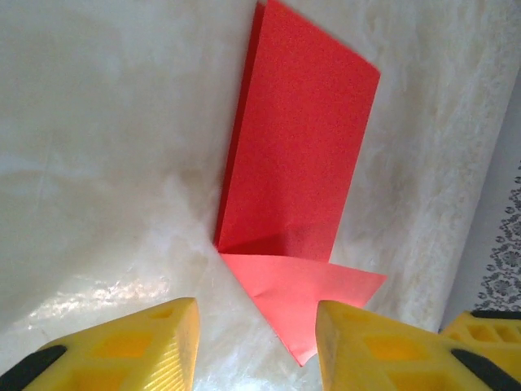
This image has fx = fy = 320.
Tell me whether the paper sheet at x=301, y=155 is left or right of the end effector.
=> right
how far away is the paper sheet at x=301, y=155 from the camera in this shot
=> 6.5 in
Up or down in the image to point at the paper sheet at x=301, y=155?
=> up
